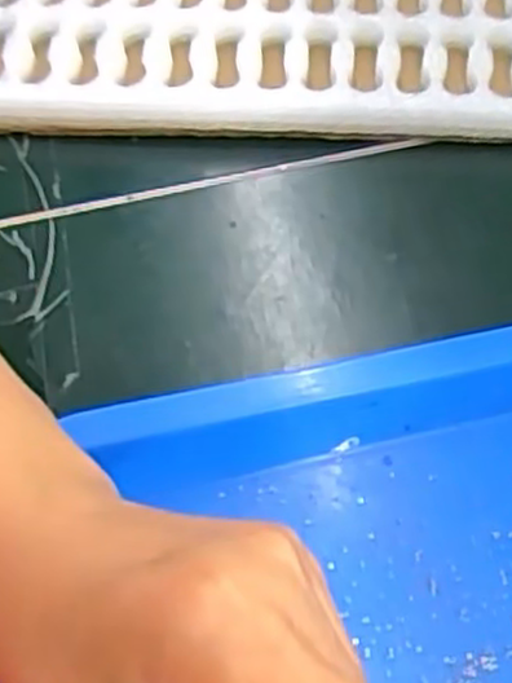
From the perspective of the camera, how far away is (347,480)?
0.345m

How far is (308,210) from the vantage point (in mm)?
394

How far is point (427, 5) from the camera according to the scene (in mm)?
402

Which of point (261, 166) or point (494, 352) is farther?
point (261, 166)

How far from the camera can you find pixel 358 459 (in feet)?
1.140

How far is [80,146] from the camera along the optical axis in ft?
1.374

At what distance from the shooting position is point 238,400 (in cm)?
33.1

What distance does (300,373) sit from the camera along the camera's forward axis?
1.096 feet

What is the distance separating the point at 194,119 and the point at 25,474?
0.618 ft

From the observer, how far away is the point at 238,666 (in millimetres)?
203

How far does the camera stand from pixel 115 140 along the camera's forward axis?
16.39 inches

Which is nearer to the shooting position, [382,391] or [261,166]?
[382,391]

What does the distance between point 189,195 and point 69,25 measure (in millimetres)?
98

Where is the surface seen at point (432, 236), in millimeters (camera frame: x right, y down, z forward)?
(76, -45, 393)

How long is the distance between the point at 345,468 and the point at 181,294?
0.096 metres

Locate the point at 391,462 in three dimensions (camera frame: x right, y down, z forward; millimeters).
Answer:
(50, 43, 348)

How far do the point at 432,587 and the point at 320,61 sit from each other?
0.241 metres

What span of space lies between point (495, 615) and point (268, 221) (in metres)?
0.175

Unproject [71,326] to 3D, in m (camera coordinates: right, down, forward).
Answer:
(-0.071, -0.007, 0.378)

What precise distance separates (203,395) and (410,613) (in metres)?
0.102
